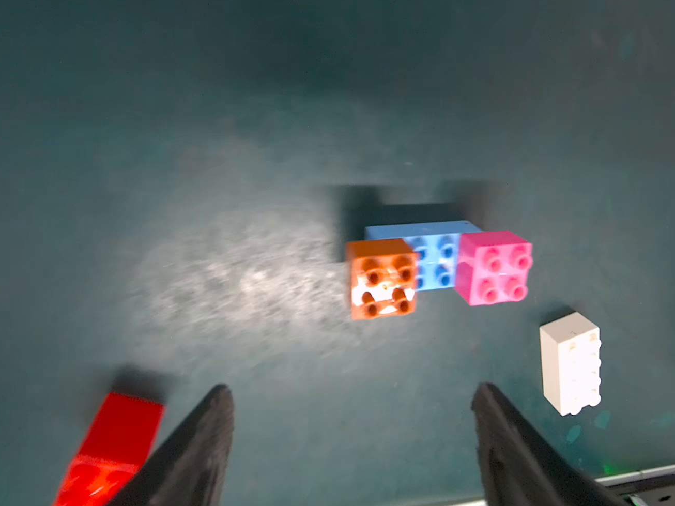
Could you estimate how far the pink brick at (496, 255) is from the fingertips of the gripper? Reply in plain English.
Answer:
Approximately 4.4 inches.
Along the line the hand is pointing, how far ahead of the fingertips does the orange brick at (382, 261) lie? Reply in plain English.
Answer:
Approx. 3.0 inches.
Could you tell me how far to the left or right the orange brick at (382, 261) is from the fingers? Reply in plain English.
Answer:
Best guess: 0.5 inches to the right.
How far off are the gripper fingertips from the blue brick at (434, 240)? Reply in plain English.
Answer:
4.2 inches, roughly.
